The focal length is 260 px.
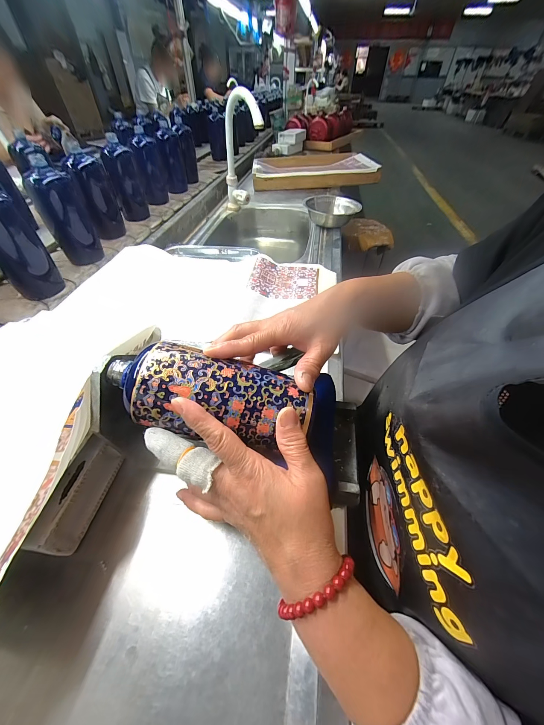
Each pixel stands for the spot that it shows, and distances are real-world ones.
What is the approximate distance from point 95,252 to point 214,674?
29.68 inches

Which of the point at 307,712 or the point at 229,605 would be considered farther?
the point at 229,605

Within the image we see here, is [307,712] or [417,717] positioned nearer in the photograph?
[417,717]

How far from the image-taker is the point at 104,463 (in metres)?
0.275

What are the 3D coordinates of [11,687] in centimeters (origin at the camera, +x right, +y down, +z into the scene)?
(-19.7, 24.6, 19.6)

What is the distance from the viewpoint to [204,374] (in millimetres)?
217

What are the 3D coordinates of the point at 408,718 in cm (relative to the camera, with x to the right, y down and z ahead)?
(7.6, 19.8, 14.3)

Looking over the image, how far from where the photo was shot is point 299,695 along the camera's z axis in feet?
0.613

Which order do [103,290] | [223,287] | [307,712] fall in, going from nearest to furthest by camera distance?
1. [307,712]
2. [103,290]
3. [223,287]

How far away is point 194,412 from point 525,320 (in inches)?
9.03

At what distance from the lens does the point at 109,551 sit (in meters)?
0.251

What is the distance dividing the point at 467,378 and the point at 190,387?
0.649ft

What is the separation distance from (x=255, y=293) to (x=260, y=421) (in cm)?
34.6

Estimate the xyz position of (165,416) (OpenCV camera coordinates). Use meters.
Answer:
(-0.088, 0.044, 0.213)

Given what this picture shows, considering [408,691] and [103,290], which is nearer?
[408,691]

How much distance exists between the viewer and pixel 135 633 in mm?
212

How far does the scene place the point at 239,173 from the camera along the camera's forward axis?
1.401 metres

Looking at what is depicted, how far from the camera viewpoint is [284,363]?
267mm

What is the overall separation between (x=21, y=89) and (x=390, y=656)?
2.186 meters

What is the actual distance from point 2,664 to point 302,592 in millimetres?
250

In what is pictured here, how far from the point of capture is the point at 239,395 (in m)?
0.214

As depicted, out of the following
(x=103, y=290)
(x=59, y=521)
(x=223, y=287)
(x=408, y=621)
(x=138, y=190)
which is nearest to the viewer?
(x=408, y=621)

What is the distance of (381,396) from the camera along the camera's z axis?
296mm
